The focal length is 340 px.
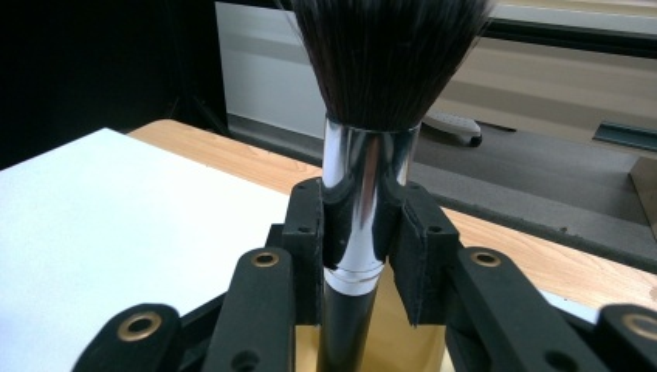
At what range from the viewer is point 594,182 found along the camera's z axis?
59.96 inches

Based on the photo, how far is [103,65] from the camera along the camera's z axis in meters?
1.118

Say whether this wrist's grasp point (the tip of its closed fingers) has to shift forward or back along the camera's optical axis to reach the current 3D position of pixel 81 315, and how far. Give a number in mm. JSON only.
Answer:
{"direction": "forward", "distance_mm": 144}

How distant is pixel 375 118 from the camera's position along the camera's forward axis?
0.071 meters

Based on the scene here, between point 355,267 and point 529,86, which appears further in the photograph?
point 529,86

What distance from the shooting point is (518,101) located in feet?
3.858

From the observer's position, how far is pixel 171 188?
0.390 meters

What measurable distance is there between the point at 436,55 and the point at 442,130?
1955 millimetres

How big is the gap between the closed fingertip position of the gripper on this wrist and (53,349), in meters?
0.260

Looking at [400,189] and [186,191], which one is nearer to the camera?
[400,189]

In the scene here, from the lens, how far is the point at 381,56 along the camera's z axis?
0.201ft

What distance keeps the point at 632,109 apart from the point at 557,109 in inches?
7.55

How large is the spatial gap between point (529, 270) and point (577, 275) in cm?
4.7

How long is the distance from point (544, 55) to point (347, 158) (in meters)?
1.268

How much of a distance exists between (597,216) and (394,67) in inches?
65.29

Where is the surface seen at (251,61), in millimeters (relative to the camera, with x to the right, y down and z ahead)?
(-354, -580, 1568)

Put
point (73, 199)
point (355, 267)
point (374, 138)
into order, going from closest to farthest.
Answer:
point (374, 138) < point (355, 267) < point (73, 199)

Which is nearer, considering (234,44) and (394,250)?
(394,250)

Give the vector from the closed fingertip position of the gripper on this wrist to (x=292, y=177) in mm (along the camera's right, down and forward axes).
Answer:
(-56, -17, 335)

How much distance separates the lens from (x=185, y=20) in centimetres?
125.5

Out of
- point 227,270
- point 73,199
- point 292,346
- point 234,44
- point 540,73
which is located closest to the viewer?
point 292,346

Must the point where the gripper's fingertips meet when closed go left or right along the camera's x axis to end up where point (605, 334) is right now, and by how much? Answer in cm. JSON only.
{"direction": "right", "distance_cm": 3.8}

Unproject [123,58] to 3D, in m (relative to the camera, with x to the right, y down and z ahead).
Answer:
(-0.715, -0.446, 1.169)

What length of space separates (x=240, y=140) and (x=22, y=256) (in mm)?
1443

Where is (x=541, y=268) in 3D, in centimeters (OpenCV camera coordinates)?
(21.2, 8.3, 33.1)

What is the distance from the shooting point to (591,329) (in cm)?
6.1

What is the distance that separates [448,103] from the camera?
4.279 ft
